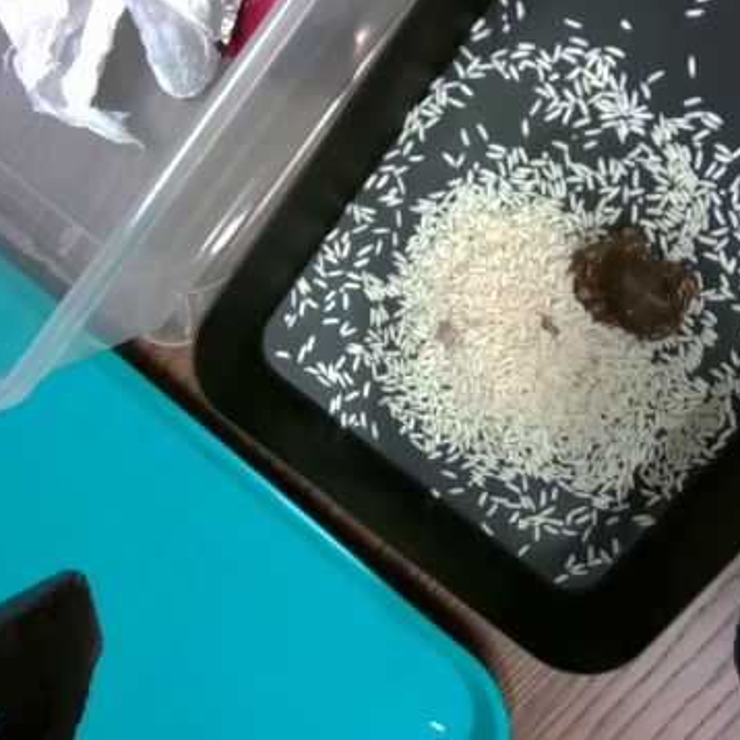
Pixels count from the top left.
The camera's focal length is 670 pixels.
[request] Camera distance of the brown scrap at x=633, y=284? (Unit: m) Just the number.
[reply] 0.241
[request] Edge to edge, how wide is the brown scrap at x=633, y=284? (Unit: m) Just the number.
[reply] 0.030
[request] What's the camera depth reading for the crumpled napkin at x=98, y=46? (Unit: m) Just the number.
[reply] 0.227
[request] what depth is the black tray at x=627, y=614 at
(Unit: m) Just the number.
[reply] 0.256
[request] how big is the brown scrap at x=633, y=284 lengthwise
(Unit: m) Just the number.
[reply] 0.045
